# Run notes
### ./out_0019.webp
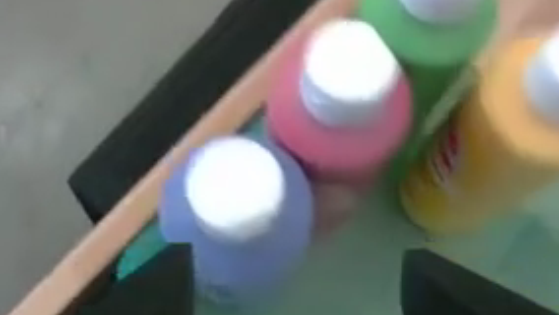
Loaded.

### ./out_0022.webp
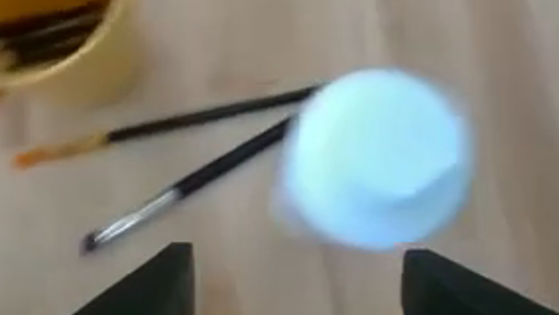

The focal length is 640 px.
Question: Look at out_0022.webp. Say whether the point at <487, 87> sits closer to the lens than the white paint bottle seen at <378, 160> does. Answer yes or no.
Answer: no

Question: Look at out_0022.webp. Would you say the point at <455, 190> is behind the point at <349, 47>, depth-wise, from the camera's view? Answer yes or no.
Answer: no

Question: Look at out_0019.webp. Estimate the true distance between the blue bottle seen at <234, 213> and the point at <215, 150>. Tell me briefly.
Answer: About 19 millimeters apart.

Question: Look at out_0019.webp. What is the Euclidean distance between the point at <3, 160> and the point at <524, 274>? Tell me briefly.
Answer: Roughly 1087 millimeters.

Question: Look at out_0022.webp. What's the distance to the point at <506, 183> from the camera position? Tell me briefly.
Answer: About 310 millimeters from the camera.

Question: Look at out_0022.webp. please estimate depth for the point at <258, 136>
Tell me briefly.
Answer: Somewhere near 304 millimeters.

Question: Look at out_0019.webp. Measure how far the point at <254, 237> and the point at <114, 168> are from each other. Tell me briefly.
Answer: Close to 577 millimeters.

